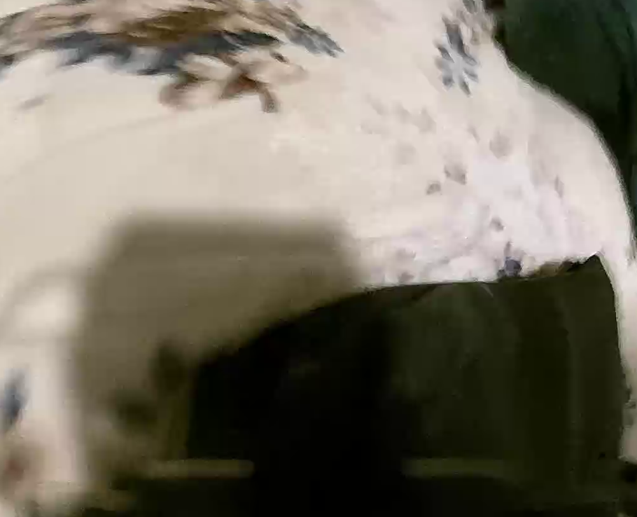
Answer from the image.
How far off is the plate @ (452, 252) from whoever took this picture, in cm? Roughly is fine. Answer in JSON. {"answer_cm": null}
Estimate the camera's range to the white floral bedspread @ (193, 146). Give it in cm. Roughly is fine. Answer in JSON. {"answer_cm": 16}
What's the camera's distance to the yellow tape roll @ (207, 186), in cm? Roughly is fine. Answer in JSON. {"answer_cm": null}
